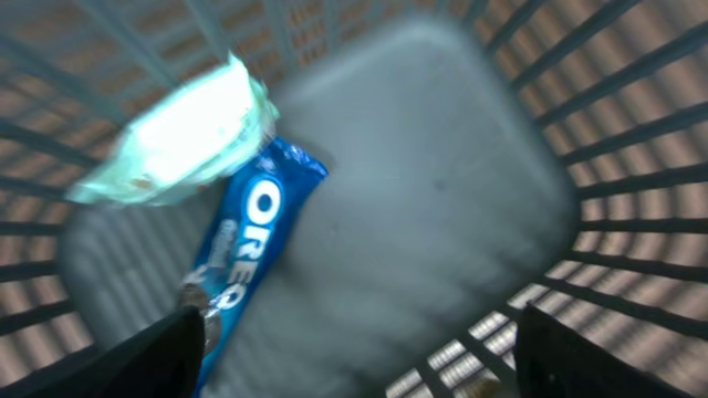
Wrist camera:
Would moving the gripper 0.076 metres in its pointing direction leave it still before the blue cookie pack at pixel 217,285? yes
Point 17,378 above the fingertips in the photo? No.
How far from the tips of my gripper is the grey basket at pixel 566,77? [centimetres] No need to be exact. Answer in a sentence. The distance from the fingertips to the grey basket at pixel 566,77 is 23 centimetres.
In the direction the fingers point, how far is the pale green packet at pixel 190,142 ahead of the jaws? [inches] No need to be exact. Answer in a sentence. The gripper's remaining advance to be level with the pale green packet at pixel 190,142 is 6 inches.
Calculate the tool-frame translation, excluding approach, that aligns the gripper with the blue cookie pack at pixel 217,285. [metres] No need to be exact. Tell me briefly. It's 0.08 metres left and 0.07 metres down.
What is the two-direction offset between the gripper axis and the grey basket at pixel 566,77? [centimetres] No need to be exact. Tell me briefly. You'd move 14 centimetres right and 4 centimetres up.
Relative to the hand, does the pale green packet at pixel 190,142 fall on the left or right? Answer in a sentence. From the hand's current position, the pale green packet at pixel 190,142 is to the left.
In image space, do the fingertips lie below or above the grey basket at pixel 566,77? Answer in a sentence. The fingertips appear below the grey basket at pixel 566,77 in the camera image.
